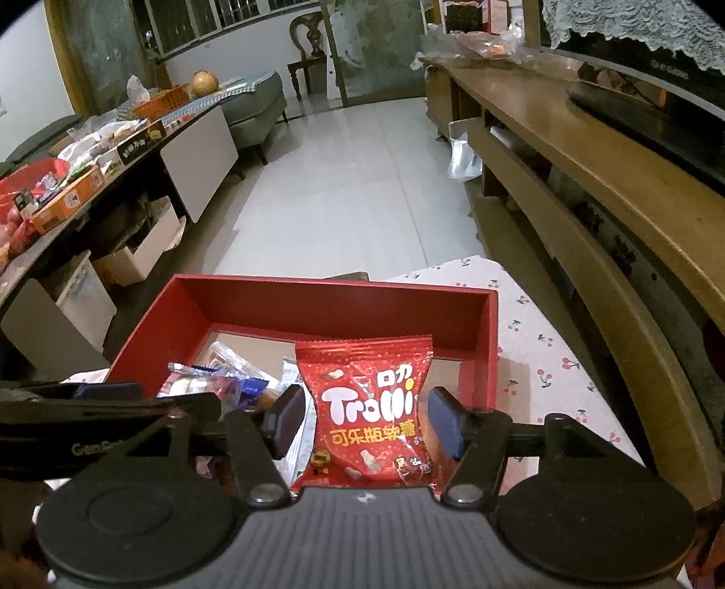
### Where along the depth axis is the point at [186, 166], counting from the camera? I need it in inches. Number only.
34.3

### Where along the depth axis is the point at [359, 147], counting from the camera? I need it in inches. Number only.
54.6

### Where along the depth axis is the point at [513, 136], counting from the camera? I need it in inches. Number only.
18.0

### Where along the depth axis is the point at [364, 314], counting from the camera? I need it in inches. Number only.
9.9

